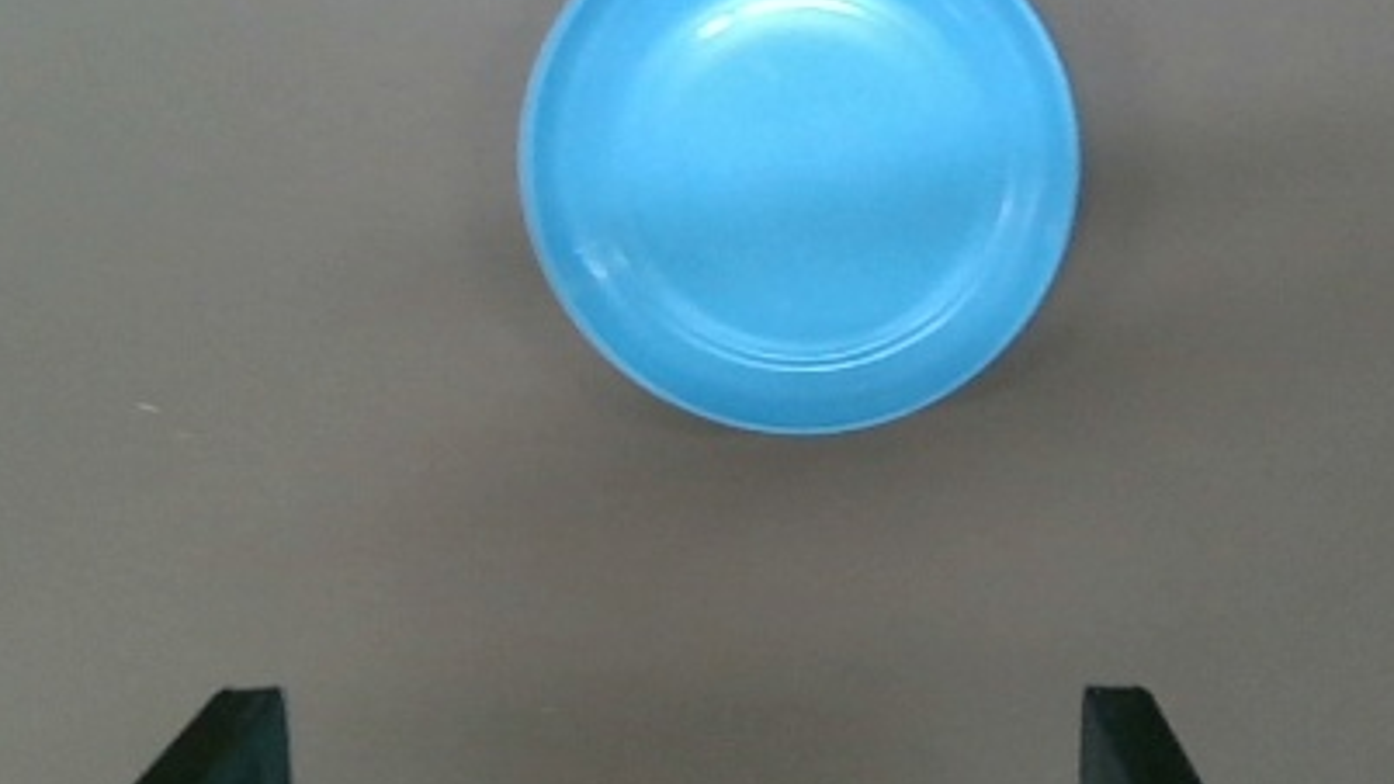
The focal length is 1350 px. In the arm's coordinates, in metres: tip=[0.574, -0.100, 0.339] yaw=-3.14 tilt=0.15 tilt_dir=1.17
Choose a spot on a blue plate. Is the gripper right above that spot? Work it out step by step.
Blue plate: at (806, 133)
Going straight down, the gripper lands at: (798, 172)
Gap right in the picture ≈ 0.003 m
Gap up in the picture ≈ 0.014 m
Picture right, in the arm's axes = (cos(yaw), sin(yaw)) = (cos(-3.14), sin(-3.14)) = (-1.000, -0.002)
Picture up, in the arm's axes = (-sin(yaw), cos(yaw)) = (0.002, -1.000)
Move = gap right * picture right + gap up * picture up = 0.003 * (-1.000, -0.002) + 0.014 * (0.002, -1.000) = (-0.003, -0.014) m
New position = tip + move = (0.574, -0.100) + (-0.003, -0.014) = (0.571, -0.114) m
Distance to move = sqrt((-0.003)^2 + (-0.014)^2) = 0.014 m
Lined up (within 0.02 m)? 0.014 < 0.02, so yes
